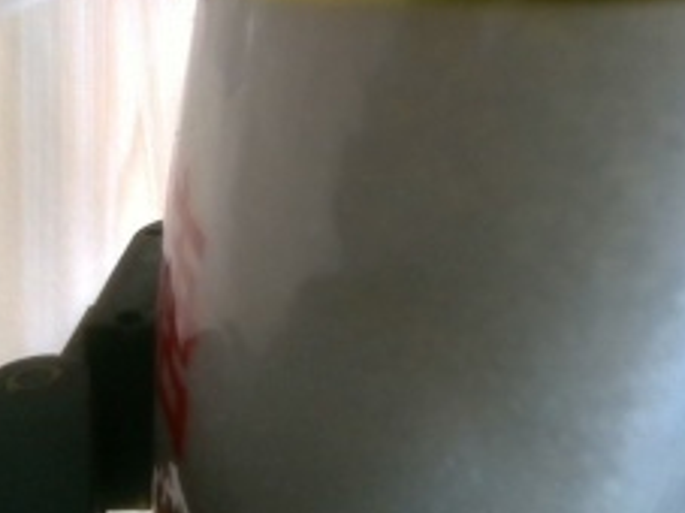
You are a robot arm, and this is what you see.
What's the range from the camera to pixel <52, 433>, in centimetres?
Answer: 6.3 centimetres.
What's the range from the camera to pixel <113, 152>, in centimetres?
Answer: 25.5 centimetres.
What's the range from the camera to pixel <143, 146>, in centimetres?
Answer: 27.5 centimetres.
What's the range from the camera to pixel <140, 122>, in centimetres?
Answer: 27.4 centimetres.
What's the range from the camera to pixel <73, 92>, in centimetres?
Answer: 23.6 centimetres.
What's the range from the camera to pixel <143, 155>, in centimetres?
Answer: 27.4 centimetres.
